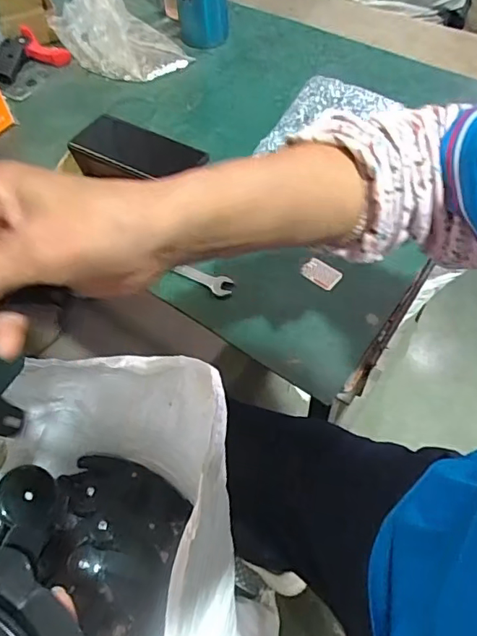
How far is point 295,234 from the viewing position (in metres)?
0.31

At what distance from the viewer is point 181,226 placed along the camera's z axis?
0.25 metres

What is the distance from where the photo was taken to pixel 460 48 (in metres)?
0.80

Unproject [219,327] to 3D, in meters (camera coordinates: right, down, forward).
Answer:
(-0.019, 0.009, 0.524)

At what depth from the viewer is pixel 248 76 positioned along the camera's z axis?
2.495 feet

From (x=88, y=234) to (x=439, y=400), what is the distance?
1195mm

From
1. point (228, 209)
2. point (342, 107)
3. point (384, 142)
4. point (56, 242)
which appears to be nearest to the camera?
point (56, 242)

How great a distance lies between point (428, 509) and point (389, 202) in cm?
26.0

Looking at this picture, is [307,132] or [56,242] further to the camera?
[307,132]

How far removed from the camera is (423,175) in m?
0.31

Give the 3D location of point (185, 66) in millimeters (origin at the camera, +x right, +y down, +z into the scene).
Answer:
(-77, -363, 735)

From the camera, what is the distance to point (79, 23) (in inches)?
27.42

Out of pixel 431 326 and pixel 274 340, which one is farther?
pixel 431 326

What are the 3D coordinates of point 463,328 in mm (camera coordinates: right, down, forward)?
(568, 25, 1315)

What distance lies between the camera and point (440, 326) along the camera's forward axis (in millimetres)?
1320

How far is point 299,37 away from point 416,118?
0.61m

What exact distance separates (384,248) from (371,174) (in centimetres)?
6.2

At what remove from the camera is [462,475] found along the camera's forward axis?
0.44 meters

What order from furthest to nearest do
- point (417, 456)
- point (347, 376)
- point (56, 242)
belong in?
point (417, 456) > point (347, 376) > point (56, 242)

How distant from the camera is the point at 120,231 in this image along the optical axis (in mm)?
233

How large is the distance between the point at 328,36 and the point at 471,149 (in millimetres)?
629

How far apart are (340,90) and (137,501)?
1.829 ft
